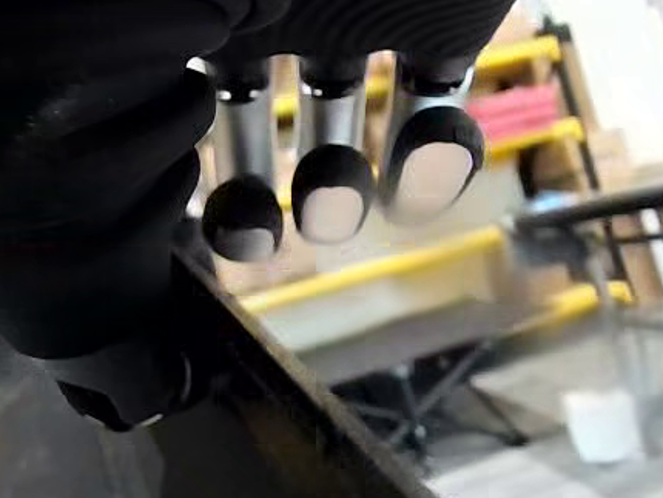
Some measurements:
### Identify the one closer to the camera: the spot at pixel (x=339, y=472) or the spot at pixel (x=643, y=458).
The spot at pixel (x=339, y=472)

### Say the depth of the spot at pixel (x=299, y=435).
9.6 centimetres

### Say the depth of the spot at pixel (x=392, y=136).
13.3 centimetres

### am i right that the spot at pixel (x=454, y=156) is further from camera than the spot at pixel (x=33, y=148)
Yes

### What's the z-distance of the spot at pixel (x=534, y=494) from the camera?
117.9 centimetres

